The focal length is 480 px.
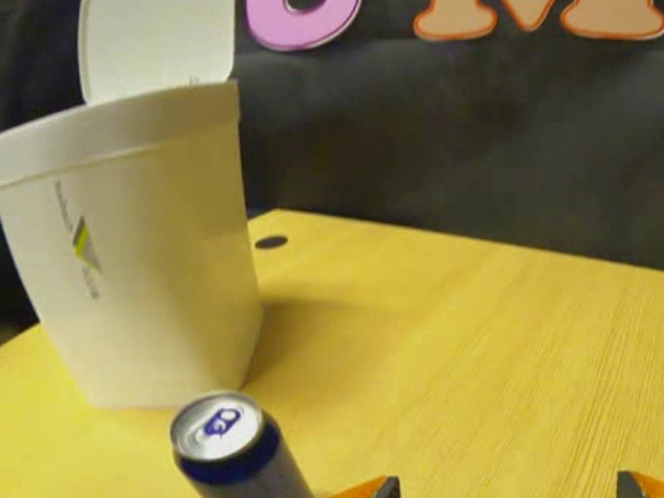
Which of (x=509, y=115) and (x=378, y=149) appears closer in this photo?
(x=509, y=115)

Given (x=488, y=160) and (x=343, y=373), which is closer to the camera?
(x=343, y=373)

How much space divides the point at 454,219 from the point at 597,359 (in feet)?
1.381

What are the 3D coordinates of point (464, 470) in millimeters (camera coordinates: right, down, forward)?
(80, 164, 278)

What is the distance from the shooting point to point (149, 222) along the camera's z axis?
0.333 meters

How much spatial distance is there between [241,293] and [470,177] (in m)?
0.424

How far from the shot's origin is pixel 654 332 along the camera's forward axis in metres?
0.395

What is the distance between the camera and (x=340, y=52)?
0.751m

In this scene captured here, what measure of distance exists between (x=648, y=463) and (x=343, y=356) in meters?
0.287

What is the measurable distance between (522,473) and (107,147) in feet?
1.230

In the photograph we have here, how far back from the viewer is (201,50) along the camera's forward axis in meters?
0.504

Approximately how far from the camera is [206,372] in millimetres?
392

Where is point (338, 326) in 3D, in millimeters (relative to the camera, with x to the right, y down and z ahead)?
(6, 90, 498)

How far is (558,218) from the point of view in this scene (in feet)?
2.152

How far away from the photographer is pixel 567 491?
239 millimetres

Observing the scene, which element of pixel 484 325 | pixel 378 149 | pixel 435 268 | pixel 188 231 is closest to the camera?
pixel 188 231

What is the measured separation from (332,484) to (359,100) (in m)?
0.659

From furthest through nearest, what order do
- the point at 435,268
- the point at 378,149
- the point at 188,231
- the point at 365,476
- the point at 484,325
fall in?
the point at 378,149, the point at 435,268, the point at 484,325, the point at 188,231, the point at 365,476

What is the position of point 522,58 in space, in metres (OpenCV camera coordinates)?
(0.239, -0.315, 0.599)

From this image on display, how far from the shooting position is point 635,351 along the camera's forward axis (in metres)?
0.370

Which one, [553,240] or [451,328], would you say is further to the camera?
[553,240]

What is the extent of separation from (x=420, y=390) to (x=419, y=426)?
0.048 m

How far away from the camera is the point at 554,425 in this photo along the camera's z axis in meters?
0.302
